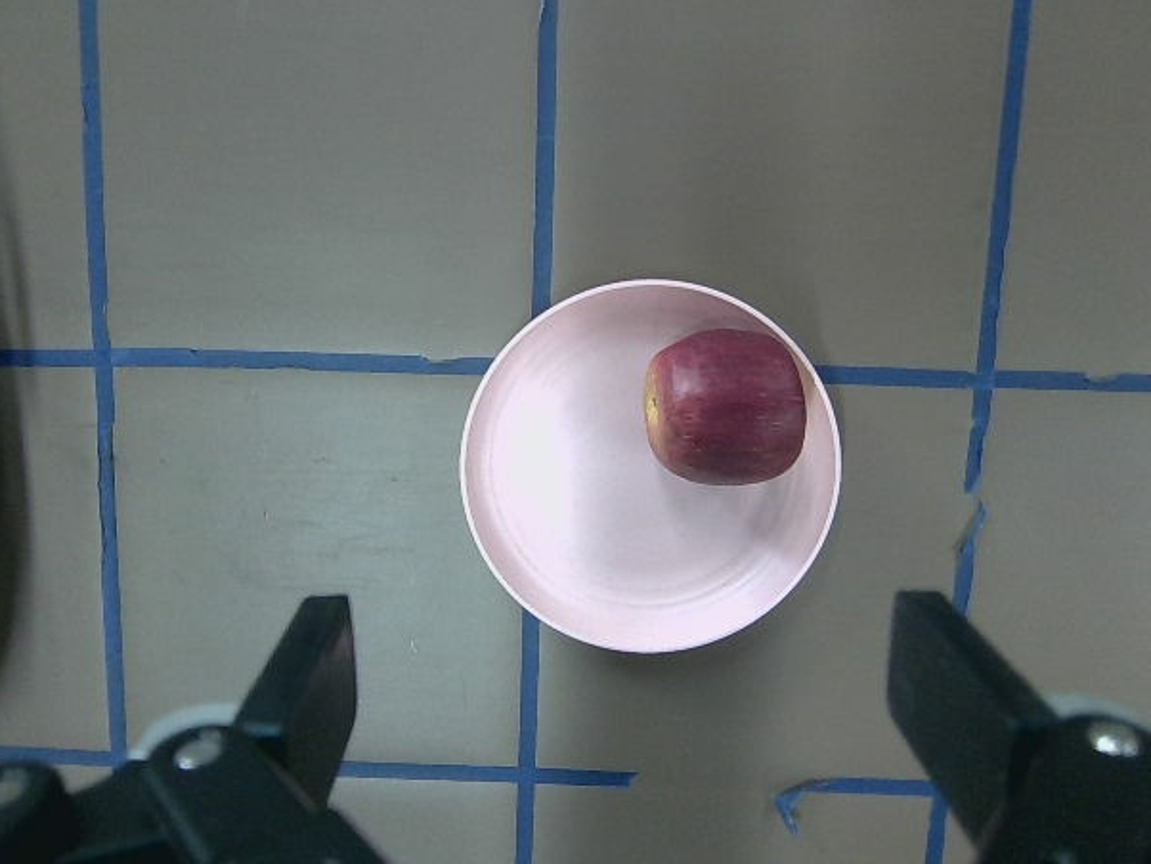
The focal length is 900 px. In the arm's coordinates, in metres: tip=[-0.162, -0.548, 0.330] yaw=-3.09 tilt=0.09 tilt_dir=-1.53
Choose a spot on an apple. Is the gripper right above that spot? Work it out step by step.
Apple: at (723, 390)
Where the gripper would land: (590, 405)
Gap right in the image ~ 0.059 m
Gap up in the image ~ 0.015 m
Image right, in the arm's axes = (cos(yaw), sin(yaw)) = (cos(-3.09), sin(-3.09)) = (-0.999, -0.052)
Image up, in the arm's axes = (-sin(yaw), cos(yaw)) = (0.052, -0.999)
Move = gap right * image right + gap up * image up = 0.059 * (-0.999, -0.052) + 0.015 * (0.052, -0.999) = (-0.058, -0.018) m
Goal = tip + move = (-0.162, -0.548) + (-0.058, -0.018) = (-0.220, -0.566) m
Length of the move = sqrt((-0.058)**2 + (-0.018)**2) = 0.061 m
Lined up (within 0.02 m)? 0.061 >= 0.02, so no
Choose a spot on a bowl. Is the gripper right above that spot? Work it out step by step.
Bowl: at (639, 559)
Where the gripper would land: (590, 405)
Gap right in the image ~ 0.026 m
Gap up in the image ~ -0.085 m
Image right, in the arm's axes = (cos(yaw), sin(yaw)) = (cos(-3.09), sin(-3.09)) = (-0.999, -0.052)
Image up, in the arm's axes = (-sin(yaw), cos(yaw)) = (0.052, -0.999)
Move = gap right * image right + gap up * image up = 0.026 * (-0.999, -0.052) + (-0.085) * (0.052, -0.999) = (-0.030, 0.084) m
Goal = tip + move = (-0.162, -0.548) + (-0.030, 0.084) = (-0.192, -0.464) m
Length of the move = sqrt((-0.030)**2 + 0.084**2) = 0.089 m
Lined up (within 0.02 m)? 0.089 >= 0.02, so no
